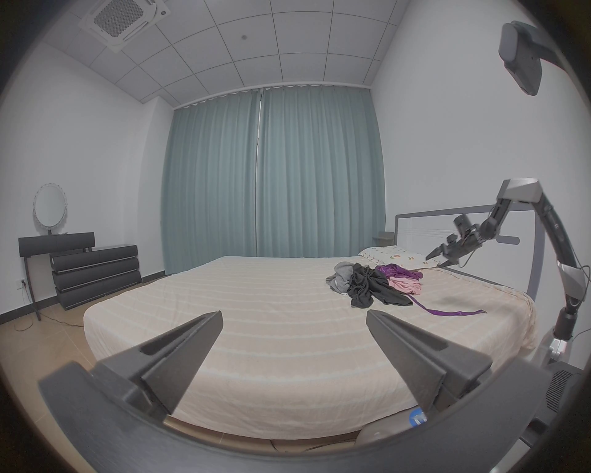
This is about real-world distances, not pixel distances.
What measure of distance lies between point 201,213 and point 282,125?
5.409 feet

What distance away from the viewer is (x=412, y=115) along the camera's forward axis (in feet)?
3.614

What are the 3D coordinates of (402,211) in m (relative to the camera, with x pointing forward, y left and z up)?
(1.532, -1.178, 0.275)

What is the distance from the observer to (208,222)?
203.4 centimetres

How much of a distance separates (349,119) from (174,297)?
8.667ft

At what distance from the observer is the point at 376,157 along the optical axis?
187.2 centimetres

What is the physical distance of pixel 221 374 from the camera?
27.5 centimetres

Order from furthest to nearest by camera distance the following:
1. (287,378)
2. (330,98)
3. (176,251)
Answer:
(176,251) > (330,98) > (287,378)

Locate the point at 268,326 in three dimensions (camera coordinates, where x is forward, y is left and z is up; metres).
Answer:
(0.482, 0.087, -0.300)

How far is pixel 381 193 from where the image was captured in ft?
6.273

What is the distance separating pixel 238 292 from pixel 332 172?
5.826 ft

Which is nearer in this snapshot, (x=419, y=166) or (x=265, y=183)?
(x=419, y=166)

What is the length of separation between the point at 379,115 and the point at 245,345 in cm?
271.4

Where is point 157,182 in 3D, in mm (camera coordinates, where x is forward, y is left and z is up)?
(1942, 2143, 846)

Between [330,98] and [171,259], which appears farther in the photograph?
[171,259]

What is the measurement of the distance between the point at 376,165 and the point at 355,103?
39.77 inches

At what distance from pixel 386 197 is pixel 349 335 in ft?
6.400

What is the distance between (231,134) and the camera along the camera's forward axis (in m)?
1.944

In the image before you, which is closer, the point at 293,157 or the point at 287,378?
the point at 287,378

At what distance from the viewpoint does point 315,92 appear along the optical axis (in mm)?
1850

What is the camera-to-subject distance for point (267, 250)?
6.635ft

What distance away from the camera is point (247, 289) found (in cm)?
79.6

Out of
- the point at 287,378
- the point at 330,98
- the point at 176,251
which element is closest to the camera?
the point at 287,378
